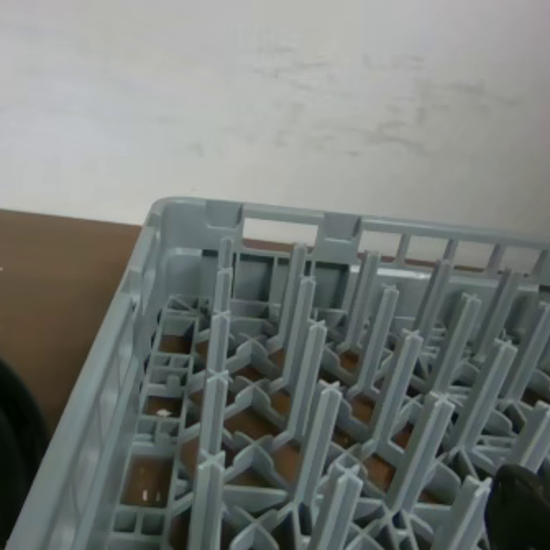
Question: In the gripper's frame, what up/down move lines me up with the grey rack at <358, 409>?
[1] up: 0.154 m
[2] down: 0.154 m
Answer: 2

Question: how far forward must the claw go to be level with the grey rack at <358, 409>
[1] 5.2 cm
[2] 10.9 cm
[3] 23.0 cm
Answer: 3

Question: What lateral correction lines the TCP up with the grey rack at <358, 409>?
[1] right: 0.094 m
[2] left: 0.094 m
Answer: 1

